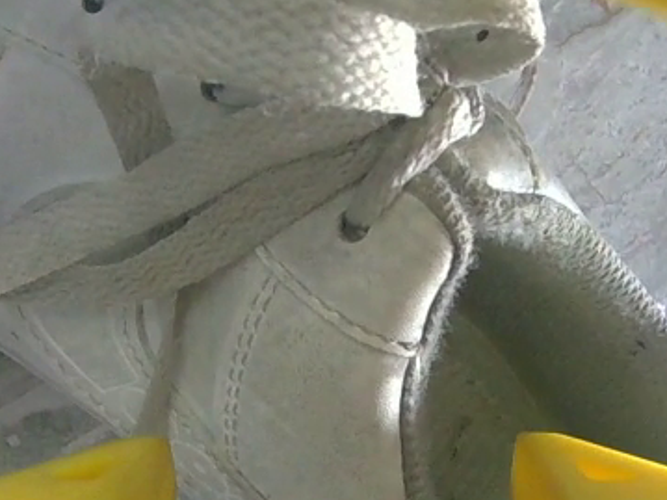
Which is farther from the spot the photo was taken from, pixel <387, 212> or pixel <628, 166>? Pixel <628, 166>
Which of pixel <231, 456> and pixel <143, 450> is the camera farther from? Pixel <231, 456>
Depth of pixel <117, 352> from the viewer? 11.2 cm
Estimate how far from the lens pixel <90, 253> is. 10.2 cm
Depth estimate for pixel <103, 296>, please. 10.6 cm
Not the pixel distance, the real one: how far is pixel <103, 296> from pixel <628, 166>? 20.3 cm
